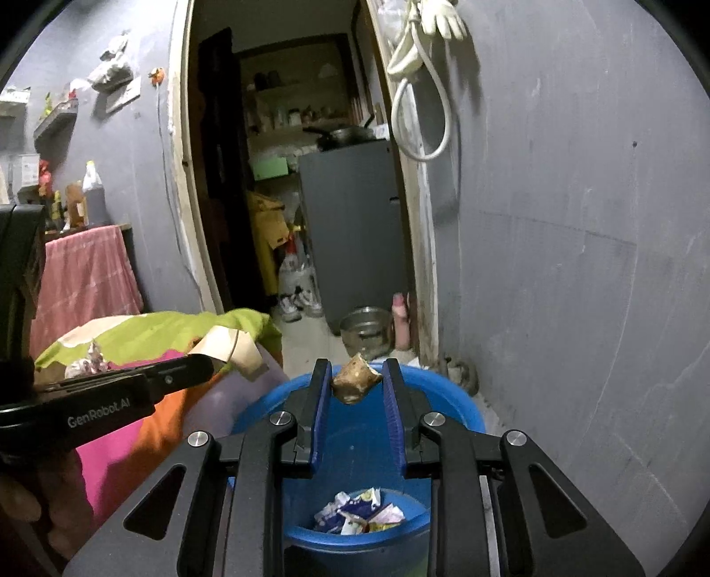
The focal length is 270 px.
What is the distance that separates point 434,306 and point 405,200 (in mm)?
355

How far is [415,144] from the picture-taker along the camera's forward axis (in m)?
0.70

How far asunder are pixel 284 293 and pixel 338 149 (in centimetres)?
95.7

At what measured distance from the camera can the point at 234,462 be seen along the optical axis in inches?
2.41

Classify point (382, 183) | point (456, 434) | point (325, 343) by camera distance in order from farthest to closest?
point (325, 343) → point (382, 183) → point (456, 434)

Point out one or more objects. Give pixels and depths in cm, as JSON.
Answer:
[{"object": "floor", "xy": [311, 342], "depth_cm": 129.1}, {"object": "blue tub", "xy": [448, 402], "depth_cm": 27.9}]

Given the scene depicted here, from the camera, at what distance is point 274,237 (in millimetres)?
1647

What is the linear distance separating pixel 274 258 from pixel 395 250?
0.88 metres

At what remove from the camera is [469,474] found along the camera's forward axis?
5.1 centimetres

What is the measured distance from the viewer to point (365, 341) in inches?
41.10

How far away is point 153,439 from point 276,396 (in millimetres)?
191

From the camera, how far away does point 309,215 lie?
1.08 metres

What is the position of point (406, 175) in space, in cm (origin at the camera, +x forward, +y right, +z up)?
(77.0, 16.6, 36.9)

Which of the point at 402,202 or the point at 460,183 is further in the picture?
the point at 402,202

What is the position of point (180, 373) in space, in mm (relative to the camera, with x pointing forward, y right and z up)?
(127, -96, -43)

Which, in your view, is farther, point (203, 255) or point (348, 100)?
point (348, 100)

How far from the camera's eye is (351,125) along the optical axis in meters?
1.19

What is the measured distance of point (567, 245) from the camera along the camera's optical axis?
35.9 centimetres
